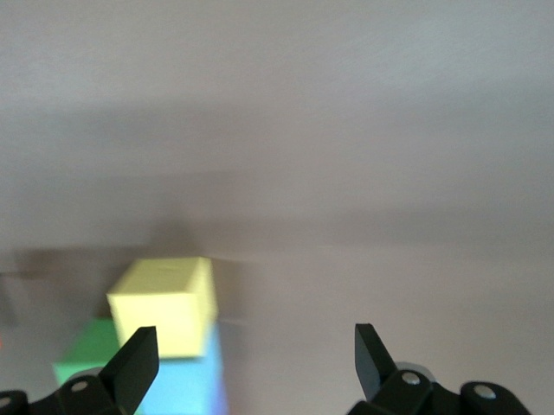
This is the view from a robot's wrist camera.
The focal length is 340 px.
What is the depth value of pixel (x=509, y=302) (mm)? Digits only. 329
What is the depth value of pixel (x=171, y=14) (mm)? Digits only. 246
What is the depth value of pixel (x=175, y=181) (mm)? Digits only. 288
